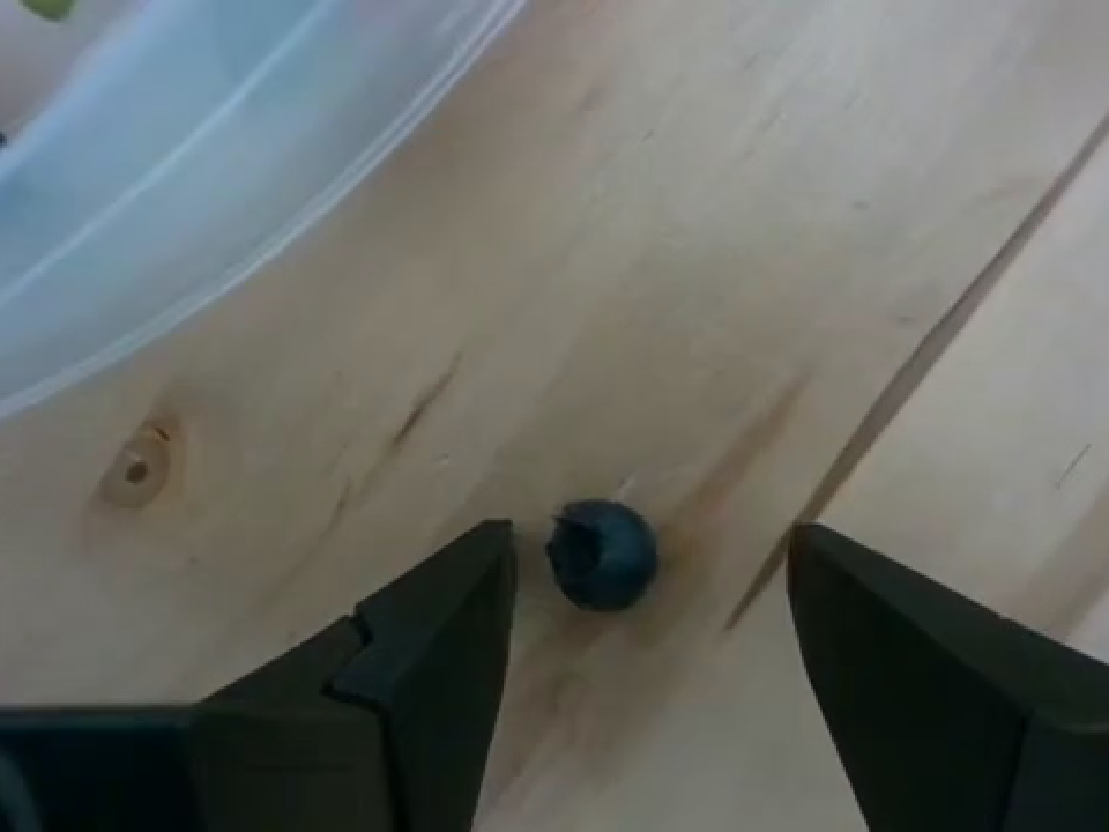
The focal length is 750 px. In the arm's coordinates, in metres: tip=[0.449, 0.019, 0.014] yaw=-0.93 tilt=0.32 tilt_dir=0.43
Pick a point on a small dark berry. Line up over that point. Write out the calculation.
Small dark berry: at (601, 555)
Spot straight below the gripper: (653, 554)
Gap right in the picture ≈ -0.007 m
Gap up in the picture ≈ 0.000 m
Picture right, in the arm's axes = (cos(yaw), sin(yaw)) = (cos(-0.93), sin(-0.93)) = (0.598, -0.802)
Picture up, in the arm's axes = (-sin(yaw), cos(yaw)) = (0.802, 0.598)
Move = gap right × picture right + gap up × picture up = -0.007 × (0.598, -0.802) + 0.000 × (0.802, 0.598) = (-0.004, 0.006) m
Goal = tip + move = (0.449, 0.019) + (-0.004, 0.006) = (0.445, 0.025) m
Distance to move = √((-0.004)² + 0.006²) = 0.007 m
Lined up before moving (within 0.02 m)? 0.007 < 0.02, so yes
